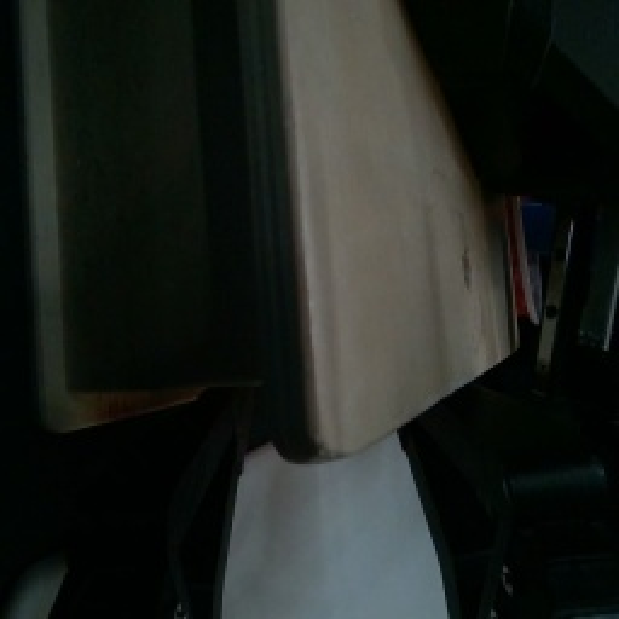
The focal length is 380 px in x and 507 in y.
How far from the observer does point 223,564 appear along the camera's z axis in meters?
0.104

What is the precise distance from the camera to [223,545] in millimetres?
105

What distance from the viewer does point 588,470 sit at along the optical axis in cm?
7.4

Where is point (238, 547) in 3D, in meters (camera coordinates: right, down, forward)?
(-0.030, 0.072, 0.155)

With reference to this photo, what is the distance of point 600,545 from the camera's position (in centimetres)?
7.0

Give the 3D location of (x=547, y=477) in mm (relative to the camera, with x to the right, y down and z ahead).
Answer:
(46, 24, 73)

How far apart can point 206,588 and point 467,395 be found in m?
0.079

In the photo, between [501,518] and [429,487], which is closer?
[501,518]

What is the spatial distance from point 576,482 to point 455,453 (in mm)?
26

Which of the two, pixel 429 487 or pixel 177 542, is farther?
pixel 429 487

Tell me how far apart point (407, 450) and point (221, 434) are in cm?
6.1

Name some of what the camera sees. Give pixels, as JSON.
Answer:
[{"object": "box", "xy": [366, 218]}]

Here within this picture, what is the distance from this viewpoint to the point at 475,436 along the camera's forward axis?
84 millimetres

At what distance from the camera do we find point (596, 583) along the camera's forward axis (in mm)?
66

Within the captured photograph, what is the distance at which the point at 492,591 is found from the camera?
0.271 ft

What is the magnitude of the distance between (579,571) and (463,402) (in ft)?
0.119

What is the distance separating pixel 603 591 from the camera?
6.5 centimetres
